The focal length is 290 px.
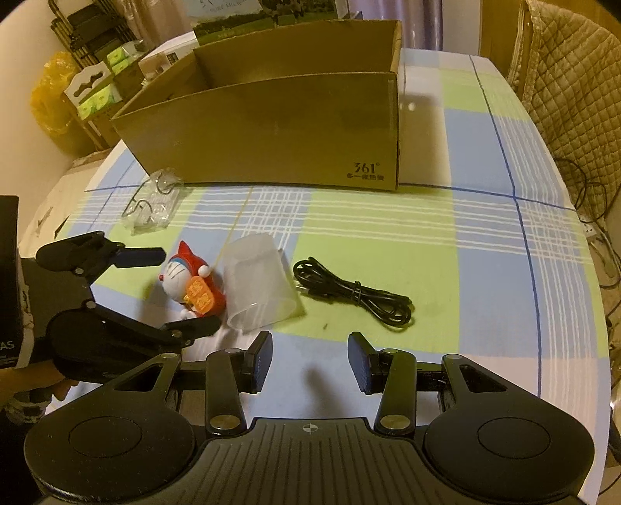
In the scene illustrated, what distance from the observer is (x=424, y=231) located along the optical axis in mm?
252

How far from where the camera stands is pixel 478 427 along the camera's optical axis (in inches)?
1.99

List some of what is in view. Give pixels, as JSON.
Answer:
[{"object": "coiled black cable", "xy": [353, 291]}]

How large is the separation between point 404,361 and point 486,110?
1.410 feet

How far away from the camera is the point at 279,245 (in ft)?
0.906

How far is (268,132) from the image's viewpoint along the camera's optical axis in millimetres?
251

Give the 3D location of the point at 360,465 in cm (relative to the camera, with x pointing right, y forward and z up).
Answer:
(1.0, 4.5, -3.7)

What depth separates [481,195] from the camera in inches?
10.19

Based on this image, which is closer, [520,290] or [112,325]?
[112,325]

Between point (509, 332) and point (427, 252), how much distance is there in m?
0.101

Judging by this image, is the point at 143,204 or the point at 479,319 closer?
the point at 479,319

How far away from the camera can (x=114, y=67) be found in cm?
98.7

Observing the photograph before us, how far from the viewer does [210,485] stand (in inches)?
1.52

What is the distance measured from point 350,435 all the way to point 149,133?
1.178 feet

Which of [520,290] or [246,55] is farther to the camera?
[246,55]

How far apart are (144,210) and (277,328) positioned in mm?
243

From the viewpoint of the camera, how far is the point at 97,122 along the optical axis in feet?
3.192

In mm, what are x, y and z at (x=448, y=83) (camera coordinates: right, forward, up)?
(236, 380, 315)
